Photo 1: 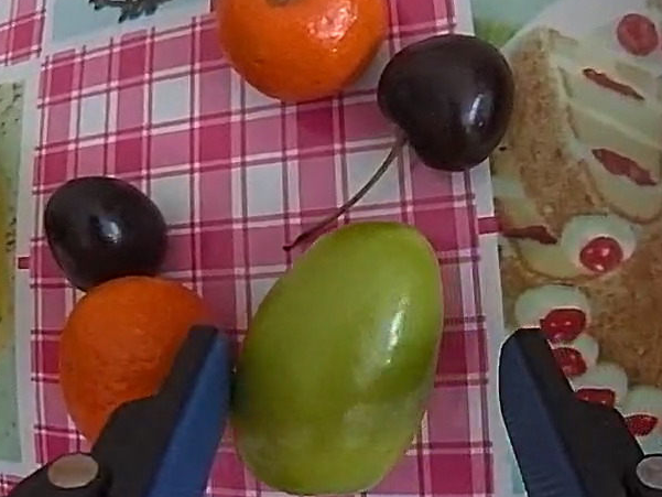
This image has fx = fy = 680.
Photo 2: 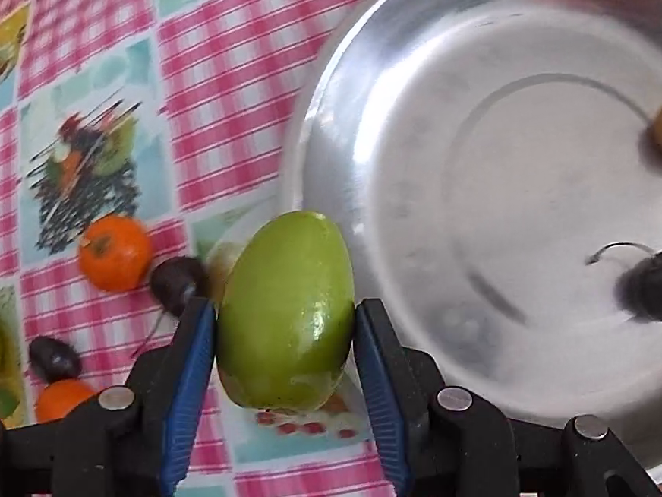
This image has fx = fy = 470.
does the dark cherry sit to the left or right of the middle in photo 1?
left
